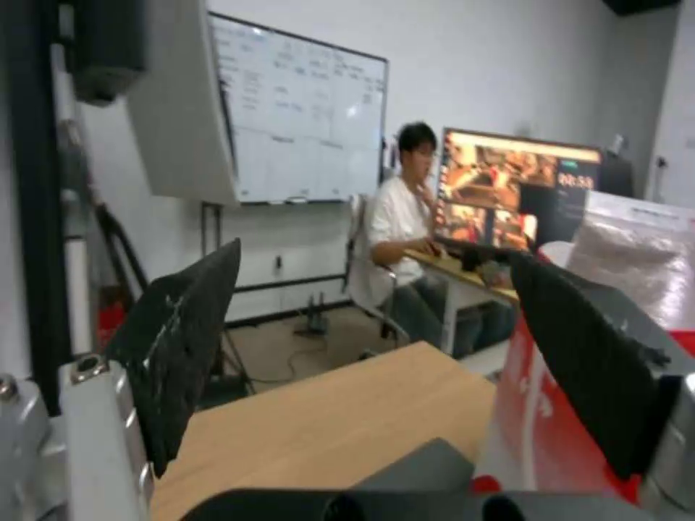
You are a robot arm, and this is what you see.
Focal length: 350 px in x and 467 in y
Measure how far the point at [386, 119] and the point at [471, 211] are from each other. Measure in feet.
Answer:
~7.1 ft
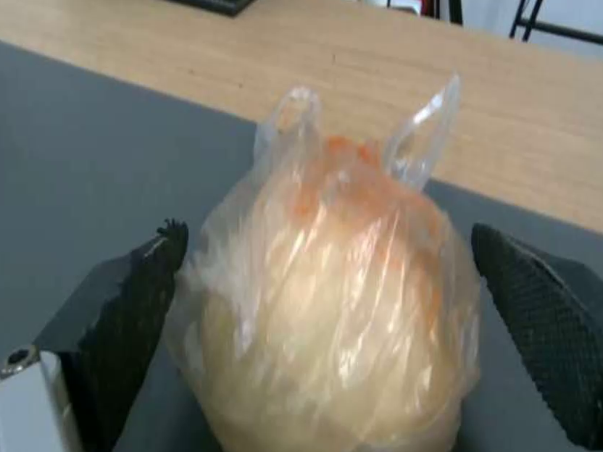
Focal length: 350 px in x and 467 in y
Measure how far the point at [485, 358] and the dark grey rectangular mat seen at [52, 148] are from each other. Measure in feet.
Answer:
~0.7 ft
